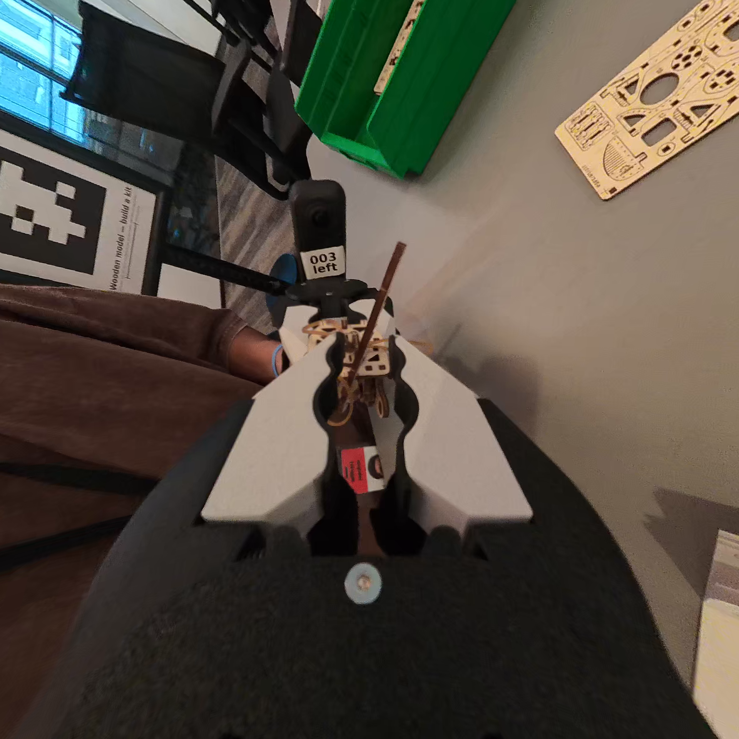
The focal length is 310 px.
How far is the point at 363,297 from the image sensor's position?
265 mm

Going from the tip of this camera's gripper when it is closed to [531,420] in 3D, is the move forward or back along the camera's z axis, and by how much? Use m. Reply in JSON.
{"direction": "forward", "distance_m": 0.120}

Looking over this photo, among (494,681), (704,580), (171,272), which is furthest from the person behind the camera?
(171,272)

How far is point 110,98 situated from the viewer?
892 millimetres

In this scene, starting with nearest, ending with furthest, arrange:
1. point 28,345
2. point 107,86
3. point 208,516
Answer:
point 208,516 < point 28,345 < point 107,86

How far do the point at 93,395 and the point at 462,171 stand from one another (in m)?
0.433

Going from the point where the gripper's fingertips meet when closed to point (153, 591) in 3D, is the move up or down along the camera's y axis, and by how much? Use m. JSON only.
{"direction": "down", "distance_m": 0.052}

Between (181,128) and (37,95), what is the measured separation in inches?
159.51

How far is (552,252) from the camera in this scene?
0.899 feet

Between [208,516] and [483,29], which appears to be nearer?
[208,516]

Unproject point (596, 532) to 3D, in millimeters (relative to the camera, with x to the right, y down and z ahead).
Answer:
(44, 32, 60)

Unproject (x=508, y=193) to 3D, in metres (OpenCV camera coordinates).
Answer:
(0.138, -0.175, 0.308)

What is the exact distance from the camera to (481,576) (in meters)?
0.050

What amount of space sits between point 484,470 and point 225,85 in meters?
1.131

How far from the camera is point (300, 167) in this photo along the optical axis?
1.062 meters

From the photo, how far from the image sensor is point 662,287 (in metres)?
0.220

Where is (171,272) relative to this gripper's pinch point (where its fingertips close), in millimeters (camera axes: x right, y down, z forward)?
(-1630, -785, 2400)

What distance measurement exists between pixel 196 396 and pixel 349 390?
235 mm

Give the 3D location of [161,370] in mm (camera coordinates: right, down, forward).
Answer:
(-213, 1, 318)

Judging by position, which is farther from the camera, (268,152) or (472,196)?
(268,152)

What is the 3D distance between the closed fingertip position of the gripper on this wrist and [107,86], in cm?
134.1

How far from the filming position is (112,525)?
24.9 centimetres

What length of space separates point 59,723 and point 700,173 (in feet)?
1.195

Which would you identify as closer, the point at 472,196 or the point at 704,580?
the point at 704,580

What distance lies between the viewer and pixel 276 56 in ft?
3.898

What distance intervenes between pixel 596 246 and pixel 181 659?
32.6 centimetres

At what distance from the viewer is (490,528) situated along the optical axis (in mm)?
62
